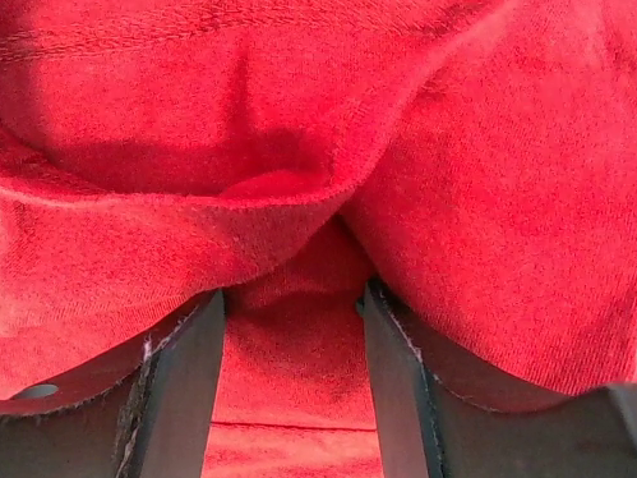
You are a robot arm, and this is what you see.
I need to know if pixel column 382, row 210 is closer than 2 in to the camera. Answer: No
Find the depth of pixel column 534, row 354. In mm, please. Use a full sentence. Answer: From the lens, pixel column 534, row 354 is about 131 mm away.
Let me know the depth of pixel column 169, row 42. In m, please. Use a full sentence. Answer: The distance between the lens and pixel column 169, row 42 is 0.118 m.
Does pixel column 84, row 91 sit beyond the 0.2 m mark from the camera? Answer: No
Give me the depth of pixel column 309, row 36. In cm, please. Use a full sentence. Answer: Along the camera's viewing axis, pixel column 309, row 36 is 11.5 cm out.
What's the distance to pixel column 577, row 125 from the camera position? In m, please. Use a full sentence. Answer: Pixel column 577, row 125 lies at roughly 0.117 m from the camera.
